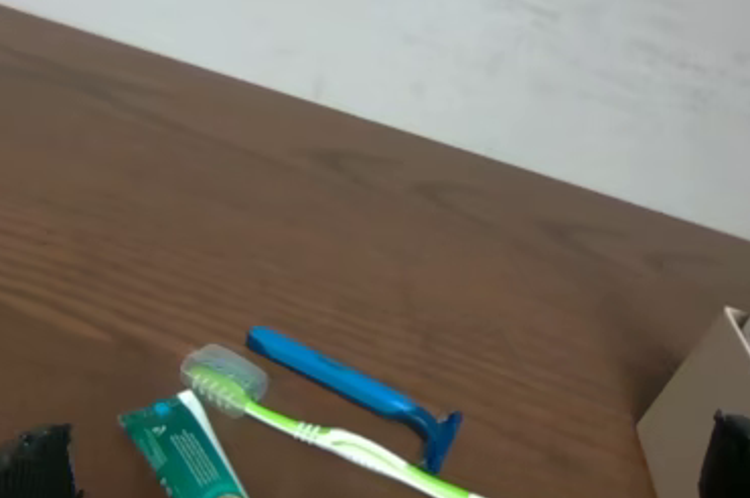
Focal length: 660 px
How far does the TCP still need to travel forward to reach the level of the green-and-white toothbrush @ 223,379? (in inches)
Approx. 6.5in
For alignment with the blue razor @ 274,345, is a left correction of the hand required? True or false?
True
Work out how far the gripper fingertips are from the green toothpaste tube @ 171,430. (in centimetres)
Approx. 20.0cm
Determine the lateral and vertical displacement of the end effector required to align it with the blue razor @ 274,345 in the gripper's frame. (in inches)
Left 2.0in, down 5.0in
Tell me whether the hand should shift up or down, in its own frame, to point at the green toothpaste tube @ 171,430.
Down
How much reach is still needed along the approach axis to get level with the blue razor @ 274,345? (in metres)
Approx. 0.196m
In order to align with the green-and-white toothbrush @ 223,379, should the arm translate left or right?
Left
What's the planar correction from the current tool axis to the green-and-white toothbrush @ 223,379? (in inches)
Left 2.7in, down 4.8in
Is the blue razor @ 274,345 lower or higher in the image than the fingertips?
Higher
